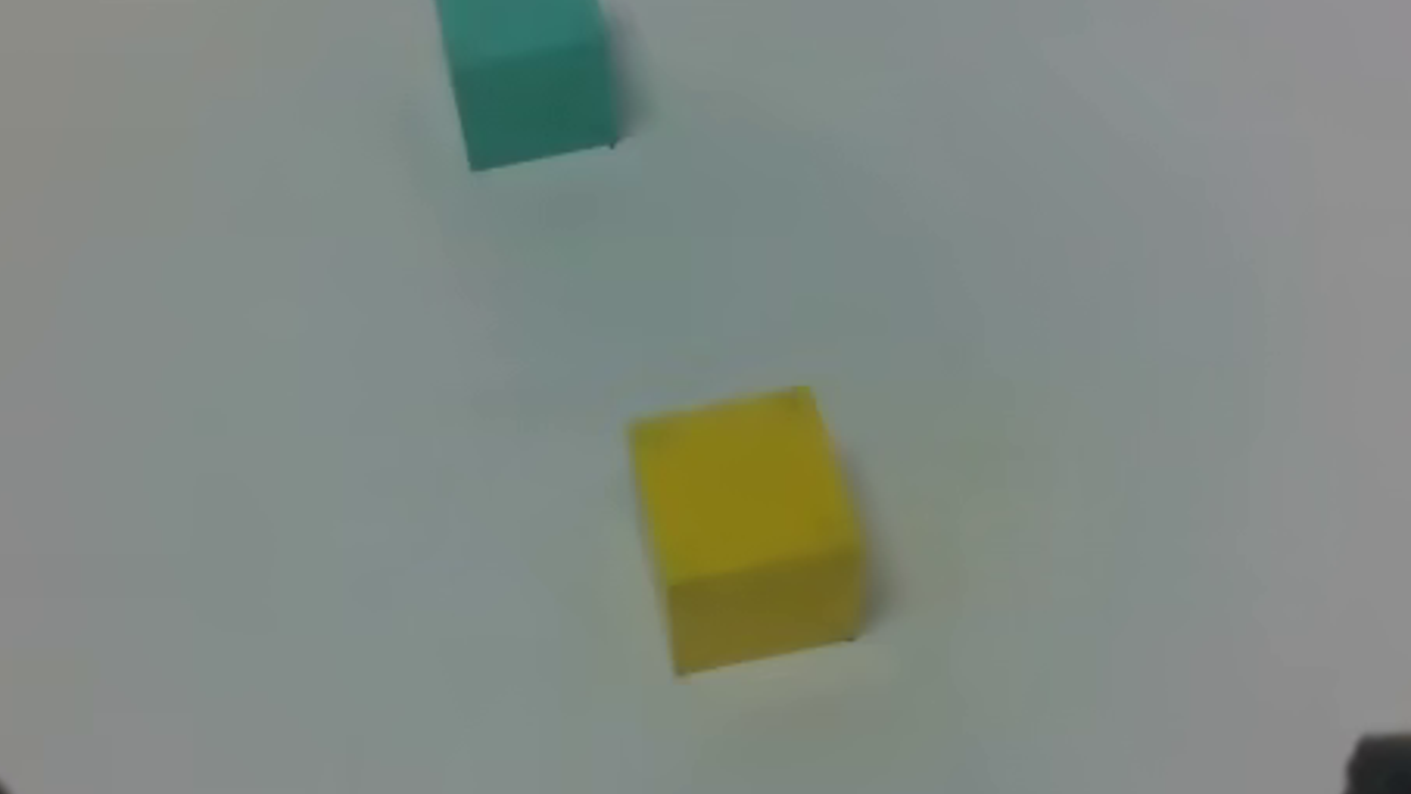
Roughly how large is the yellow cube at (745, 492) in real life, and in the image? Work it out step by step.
Actual size ≈ 5.2 cm
Edge pixels: (727, 403), (778, 650)
Apparent size = √((778 - 727)² + (650 - 403)²) = 252 px
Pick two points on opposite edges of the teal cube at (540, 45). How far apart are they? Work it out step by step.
Actual size ≈ 4.0 cm
Edge pixels: (446, 65), (607, 31)
Apparent size = √((607 - 446)² + (65 - 31)²) = 165 px
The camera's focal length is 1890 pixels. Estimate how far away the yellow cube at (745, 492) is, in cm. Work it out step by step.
Depth = focal length × actual size / apparent size = 1890 × 5.2 / 252 = 39.0 cm
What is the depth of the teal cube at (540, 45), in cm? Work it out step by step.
Depth = focal length × actual size / apparent size = 1890 × 4.0 / 165 = 45.8 cm
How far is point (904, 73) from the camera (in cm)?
50.8
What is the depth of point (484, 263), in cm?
47.3
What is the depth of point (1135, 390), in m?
0.437
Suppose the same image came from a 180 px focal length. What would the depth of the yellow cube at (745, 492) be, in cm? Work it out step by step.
Depth = focal length × actual size / apparent size = 180 × 5.2 / 252 = 3.7 cm
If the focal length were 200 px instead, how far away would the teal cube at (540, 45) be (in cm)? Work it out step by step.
Depth = focal length × actual size / apparent size = 200 × 4.0 / 165 = 4.8 cm
